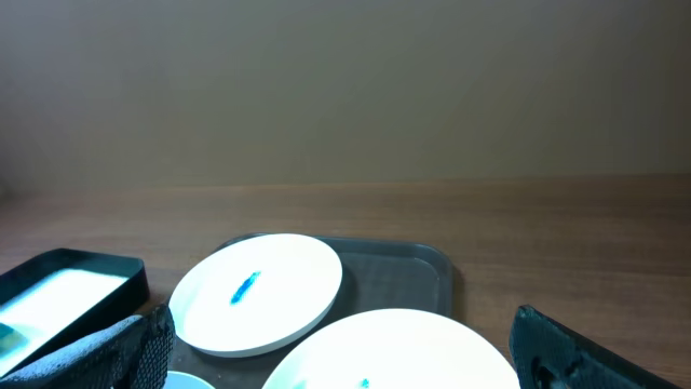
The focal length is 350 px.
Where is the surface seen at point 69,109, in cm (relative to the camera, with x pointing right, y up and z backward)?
(-55.7, 17.0, -70.9)

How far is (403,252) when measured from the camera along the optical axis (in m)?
0.421

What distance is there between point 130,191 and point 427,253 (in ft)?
2.171

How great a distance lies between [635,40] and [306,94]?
18.49 inches

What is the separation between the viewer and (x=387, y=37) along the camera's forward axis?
20.58 inches

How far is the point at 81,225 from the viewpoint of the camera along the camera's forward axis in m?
0.629

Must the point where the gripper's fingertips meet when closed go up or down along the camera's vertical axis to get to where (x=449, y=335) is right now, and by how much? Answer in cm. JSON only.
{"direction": "down", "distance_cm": 8.2}

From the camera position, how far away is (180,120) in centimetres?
66.5

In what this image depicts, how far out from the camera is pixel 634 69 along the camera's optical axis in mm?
475

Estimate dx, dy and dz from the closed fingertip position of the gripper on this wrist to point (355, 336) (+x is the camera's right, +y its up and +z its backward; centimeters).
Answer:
(1.2, -9.0, -20.9)

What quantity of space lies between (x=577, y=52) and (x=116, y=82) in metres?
0.774

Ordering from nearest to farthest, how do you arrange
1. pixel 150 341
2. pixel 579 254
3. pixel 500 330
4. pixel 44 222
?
pixel 150 341 → pixel 500 330 → pixel 579 254 → pixel 44 222

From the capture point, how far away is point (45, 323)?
37.7 cm

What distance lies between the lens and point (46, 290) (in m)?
0.433

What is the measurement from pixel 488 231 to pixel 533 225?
60 mm

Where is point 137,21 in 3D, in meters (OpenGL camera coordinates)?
(-0.348, 0.293, -0.590)

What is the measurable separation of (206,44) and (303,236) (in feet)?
1.239

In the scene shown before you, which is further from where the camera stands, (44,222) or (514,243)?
(44,222)

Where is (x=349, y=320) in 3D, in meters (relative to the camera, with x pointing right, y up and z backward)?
(0.006, -0.113, -0.310)

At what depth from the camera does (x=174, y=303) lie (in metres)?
0.369

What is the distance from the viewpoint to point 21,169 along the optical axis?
819 millimetres

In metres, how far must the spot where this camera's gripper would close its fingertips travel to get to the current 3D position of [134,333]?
0.049

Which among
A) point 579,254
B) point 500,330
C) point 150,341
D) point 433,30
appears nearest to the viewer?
point 150,341

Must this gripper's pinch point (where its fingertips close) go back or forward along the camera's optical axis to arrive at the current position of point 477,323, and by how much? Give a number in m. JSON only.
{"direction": "forward", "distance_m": 0.223}

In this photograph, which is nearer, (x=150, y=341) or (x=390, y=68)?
(x=150, y=341)

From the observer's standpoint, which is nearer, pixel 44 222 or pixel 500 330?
pixel 500 330

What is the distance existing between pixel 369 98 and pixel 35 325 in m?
0.519
